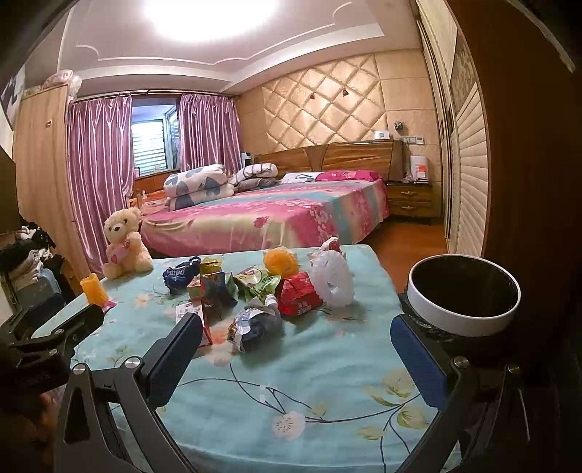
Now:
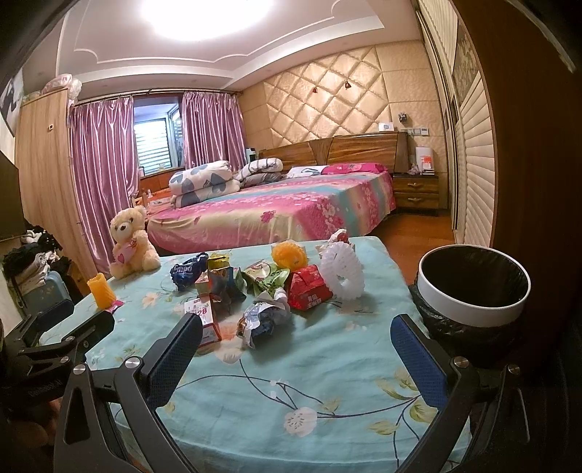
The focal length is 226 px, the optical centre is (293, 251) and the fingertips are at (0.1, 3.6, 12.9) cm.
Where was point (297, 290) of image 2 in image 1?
[287, 297]
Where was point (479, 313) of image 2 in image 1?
[468, 323]
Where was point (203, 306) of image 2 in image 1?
[195, 310]
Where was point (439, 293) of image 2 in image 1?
[429, 302]
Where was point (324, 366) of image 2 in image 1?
[312, 372]
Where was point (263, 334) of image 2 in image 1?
[254, 339]
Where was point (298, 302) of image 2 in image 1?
[288, 308]
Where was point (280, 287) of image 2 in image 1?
[271, 294]
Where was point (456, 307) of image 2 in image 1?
[445, 317]
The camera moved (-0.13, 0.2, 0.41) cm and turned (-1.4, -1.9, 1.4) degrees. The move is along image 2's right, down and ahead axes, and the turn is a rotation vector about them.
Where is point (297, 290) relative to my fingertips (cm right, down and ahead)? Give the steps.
In image 1: (287, 297)
Lens distortion: small
Corrected for the turn = (287, 297) rotated by (1.4, 1.9, -1.4) degrees = (296, 291)
Parallax in x = 296 - 297 = -1 px, too small to triangulate
Depth: about 28.8 cm
Right of the camera = (x - centre x) * depth / focal length = (297 - 293) * 28.8 / 226 = 0.5 cm
Down from the camera = (y - centre y) * depth / focal length = (290 - 251) * 28.8 / 226 = 5.0 cm
Offset = (right, down, depth) - fingertips = (0.5, 5.0, 28.8) - (0.1, 3.6, 12.9) = (0.4, 1.4, 15.9) cm
Between the fingers? no
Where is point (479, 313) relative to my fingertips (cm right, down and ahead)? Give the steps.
In image 1: (468, 323)
Lens distortion: too large to triangulate
Depth: about 17.0 cm
Right of the camera: about 19.5 cm
Down from the camera: about 6.5 cm
Offset = (right, down, depth) - fingertips = (19.5, 6.5, 17.0) - (0.1, 3.6, 12.9) = (19.4, 2.9, 4.1) cm
Between the fingers? no
